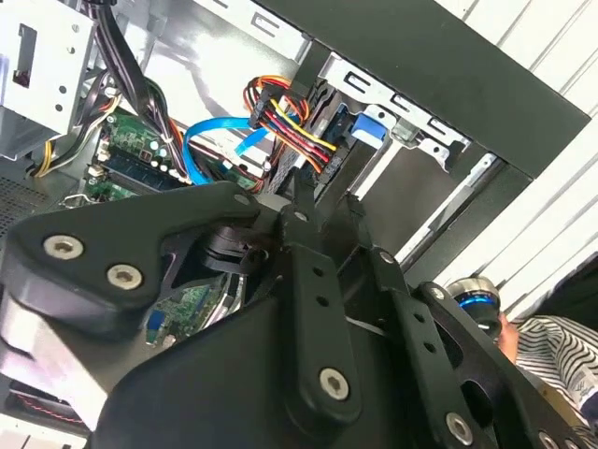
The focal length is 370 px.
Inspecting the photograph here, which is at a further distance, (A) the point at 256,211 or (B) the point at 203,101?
(B) the point at 203,101

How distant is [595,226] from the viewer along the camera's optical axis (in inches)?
15.97

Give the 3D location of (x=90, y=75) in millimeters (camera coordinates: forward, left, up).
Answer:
(259, 146, 104)

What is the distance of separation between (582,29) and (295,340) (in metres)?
0.383

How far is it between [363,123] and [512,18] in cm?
21.9

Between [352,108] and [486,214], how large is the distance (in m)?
0.090

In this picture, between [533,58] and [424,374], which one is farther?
[533,58]

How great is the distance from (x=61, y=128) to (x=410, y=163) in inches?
9.51

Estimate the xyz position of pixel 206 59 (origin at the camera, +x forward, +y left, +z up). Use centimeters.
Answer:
(31.9, 7.9, 14.1)

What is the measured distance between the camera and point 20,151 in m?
0.214

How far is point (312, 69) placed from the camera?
0.539ft

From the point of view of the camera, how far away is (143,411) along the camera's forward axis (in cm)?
5.3

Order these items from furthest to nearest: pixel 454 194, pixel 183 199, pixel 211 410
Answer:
1. pixel 454 194
2. pixel 183 199
3. pixel 211 410

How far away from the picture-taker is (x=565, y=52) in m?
0.315

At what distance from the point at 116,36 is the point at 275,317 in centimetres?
19.1

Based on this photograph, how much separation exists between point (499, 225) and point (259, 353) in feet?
1.345

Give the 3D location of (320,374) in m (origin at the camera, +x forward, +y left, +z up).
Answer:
(0.063, -0.004, -0.026)

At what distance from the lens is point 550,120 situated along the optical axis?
169 millimetres

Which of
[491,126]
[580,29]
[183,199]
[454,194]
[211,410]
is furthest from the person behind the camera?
[580,29]

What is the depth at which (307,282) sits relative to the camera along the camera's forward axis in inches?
3.32

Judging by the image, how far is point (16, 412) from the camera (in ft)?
1.056

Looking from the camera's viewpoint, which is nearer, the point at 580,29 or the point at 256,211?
the point at 256,211

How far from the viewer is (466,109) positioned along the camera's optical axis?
0.550 feet
